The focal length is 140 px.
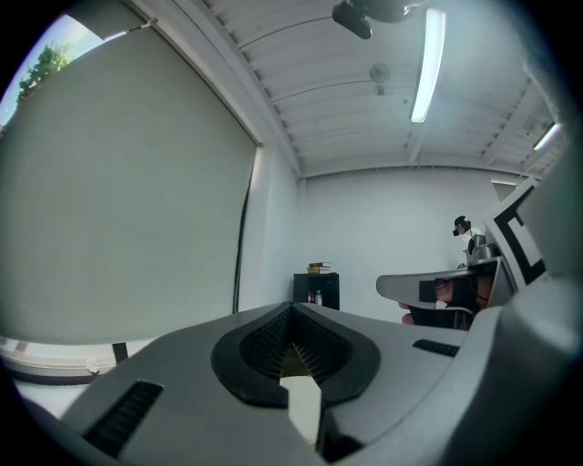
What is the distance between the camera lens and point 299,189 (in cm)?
245.0

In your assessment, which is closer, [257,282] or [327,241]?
[257,282]

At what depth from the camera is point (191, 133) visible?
2.443ft

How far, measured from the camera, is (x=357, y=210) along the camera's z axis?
6.711 ft

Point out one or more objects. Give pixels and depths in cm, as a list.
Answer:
- black cabinet (316, 288): 154.8 cm

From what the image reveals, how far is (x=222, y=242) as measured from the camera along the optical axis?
3.513ft

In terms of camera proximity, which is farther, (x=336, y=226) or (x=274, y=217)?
(x=336, y=226)

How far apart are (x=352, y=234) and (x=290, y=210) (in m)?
1.00

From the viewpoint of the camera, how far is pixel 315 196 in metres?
2.35

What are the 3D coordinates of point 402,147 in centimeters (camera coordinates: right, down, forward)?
(183.4, -141.9, 167.0)

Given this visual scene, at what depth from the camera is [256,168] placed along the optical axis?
150.5 centimetres

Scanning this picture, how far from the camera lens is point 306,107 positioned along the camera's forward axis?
134.6 centimetres

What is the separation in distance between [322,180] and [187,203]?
219.2 centimetres

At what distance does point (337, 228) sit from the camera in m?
2.08

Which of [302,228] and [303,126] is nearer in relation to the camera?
[303,126]

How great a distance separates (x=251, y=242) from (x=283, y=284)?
0.65m

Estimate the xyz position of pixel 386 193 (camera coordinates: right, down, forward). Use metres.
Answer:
(1.573, -0.664, 1.940)

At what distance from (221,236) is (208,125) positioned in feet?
3.17
